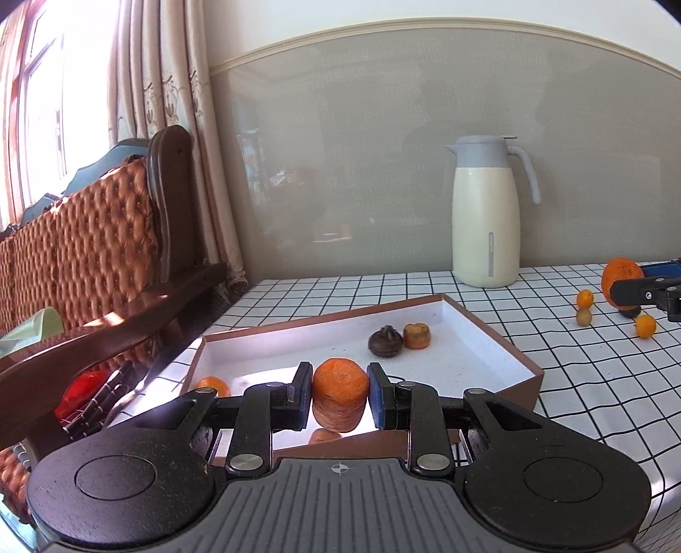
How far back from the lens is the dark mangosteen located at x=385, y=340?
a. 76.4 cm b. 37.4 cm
b
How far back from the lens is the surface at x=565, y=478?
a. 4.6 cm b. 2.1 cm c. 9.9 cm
a
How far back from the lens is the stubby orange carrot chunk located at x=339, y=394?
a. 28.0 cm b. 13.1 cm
b
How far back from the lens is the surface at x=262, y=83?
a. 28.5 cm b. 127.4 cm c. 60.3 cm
c
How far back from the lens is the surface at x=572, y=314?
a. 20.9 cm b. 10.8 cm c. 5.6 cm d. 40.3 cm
d
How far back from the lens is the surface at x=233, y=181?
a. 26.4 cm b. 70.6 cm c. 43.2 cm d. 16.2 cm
b
